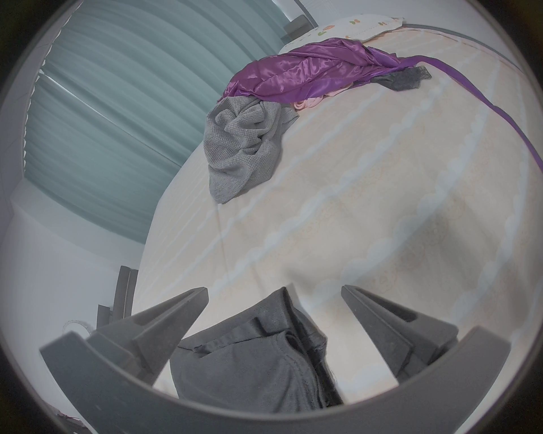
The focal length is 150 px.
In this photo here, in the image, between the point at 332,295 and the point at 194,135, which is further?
the point at 194,135

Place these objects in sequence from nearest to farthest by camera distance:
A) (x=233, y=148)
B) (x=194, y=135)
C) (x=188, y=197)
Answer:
(x=233, y=148)
(x=188, y=197)
(x=194, y=135)

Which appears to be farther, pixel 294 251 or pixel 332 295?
pixel 294 251

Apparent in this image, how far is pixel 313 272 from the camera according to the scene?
12.4 centimetres

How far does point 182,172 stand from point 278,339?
43.31 inches

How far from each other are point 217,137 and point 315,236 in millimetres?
203

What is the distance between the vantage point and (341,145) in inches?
6.29

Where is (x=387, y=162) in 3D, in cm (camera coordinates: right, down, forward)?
(11.4, -5.4, 11.6)

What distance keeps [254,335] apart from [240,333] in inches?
0.84

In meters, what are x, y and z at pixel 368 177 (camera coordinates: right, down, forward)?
(0.095, -0.038, 0.125)

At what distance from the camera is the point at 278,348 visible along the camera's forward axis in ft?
0.325

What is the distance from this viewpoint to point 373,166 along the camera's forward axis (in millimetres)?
125

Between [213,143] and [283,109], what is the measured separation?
0.153m

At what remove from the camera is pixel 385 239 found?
0.098 m

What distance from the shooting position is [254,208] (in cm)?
21.2

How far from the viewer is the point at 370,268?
9.6 cm

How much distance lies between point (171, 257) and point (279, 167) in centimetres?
38.4

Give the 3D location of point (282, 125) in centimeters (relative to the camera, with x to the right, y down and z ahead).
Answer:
(2.1, -17.5, 25.3)

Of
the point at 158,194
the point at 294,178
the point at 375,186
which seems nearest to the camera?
the point at 375,186

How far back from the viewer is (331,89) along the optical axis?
0.209 metres

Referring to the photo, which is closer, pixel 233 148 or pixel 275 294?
pixel 275 294

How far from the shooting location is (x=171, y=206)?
0.624 meters

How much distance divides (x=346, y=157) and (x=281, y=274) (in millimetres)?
146
